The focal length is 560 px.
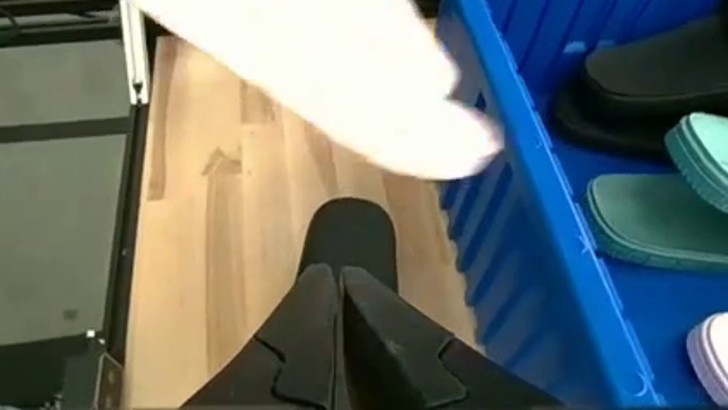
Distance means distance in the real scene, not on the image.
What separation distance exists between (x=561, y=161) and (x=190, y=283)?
0.367 m

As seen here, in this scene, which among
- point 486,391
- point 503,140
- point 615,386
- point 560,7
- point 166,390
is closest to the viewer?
point 486,391

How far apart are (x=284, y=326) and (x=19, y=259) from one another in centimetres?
154.0

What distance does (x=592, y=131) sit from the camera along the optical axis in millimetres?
556

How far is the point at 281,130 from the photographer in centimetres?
56.7

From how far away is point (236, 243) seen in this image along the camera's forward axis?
1.600 feet

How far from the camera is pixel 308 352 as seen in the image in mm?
71

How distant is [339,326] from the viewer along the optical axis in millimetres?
89

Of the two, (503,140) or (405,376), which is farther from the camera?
(503,140)

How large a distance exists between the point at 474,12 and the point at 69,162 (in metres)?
1.478

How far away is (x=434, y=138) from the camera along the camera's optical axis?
0.236m

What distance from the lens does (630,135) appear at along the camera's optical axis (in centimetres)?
54.9

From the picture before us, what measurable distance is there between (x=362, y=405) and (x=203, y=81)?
0.566 meters

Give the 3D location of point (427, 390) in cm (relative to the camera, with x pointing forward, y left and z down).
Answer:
(6.4, -0.7, 2.0)

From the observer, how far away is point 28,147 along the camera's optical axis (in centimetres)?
154.4

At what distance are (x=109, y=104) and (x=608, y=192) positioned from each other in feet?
5.133

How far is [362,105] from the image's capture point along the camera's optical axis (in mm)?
219

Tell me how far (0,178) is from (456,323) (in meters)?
1.507

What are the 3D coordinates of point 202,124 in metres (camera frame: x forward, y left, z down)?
(0.562, 0.167, -0.082)

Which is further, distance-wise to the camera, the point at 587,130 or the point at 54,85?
the point at 54,85

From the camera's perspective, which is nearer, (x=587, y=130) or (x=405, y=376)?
(x=405, y=376)

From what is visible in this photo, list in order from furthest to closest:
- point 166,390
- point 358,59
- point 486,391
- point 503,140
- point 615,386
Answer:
point 166,390
point 503,140
point 615,386
point 358,59
point 486,391

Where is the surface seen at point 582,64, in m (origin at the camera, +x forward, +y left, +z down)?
(0.556, -0.205, -0.133)
